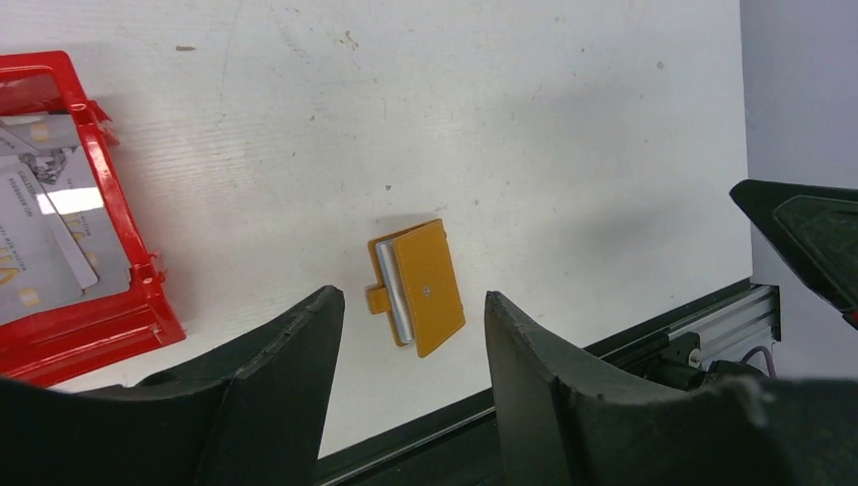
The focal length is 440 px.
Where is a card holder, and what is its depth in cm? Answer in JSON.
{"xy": [421, 275], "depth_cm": 38.0}
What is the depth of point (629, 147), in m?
0.53
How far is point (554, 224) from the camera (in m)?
0.48
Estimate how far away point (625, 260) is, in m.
0.54
